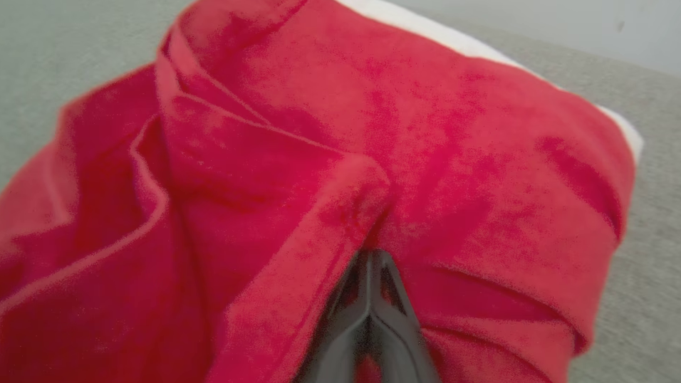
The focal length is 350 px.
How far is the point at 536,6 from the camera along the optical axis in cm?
39.2

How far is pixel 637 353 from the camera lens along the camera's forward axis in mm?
93

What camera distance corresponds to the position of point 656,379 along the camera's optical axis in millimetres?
88

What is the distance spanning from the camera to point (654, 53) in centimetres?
34.3

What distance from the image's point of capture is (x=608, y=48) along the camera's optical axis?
371mm

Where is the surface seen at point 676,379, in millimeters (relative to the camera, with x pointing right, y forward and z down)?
(96, 87, 54)

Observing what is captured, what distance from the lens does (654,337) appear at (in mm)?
94

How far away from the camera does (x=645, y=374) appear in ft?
0.29

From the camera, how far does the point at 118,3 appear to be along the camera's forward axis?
0.31 m

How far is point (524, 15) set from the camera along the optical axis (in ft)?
1.34

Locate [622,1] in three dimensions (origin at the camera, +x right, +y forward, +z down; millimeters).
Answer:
(285, 331, -194)

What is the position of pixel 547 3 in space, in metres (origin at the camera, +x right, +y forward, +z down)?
(0.233, 0.382, -0.212)
